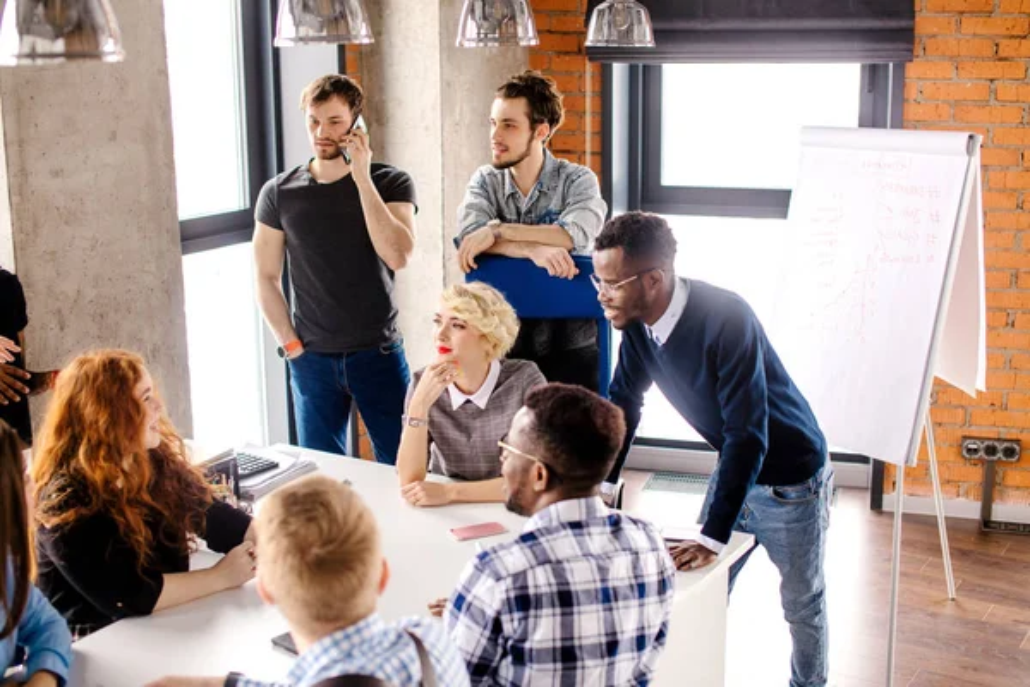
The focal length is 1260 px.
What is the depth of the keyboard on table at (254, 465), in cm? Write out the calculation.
Endpoints: (238, 473), (279, 463)
True span ~ 11.8 cm
Span in the image = sqrt((279 - 238)**2 + (473 - 463)**2) = 42 px
Depth = focal length * true span / span in the image = 1260 * 11.8 / 42 = 354.0 cm
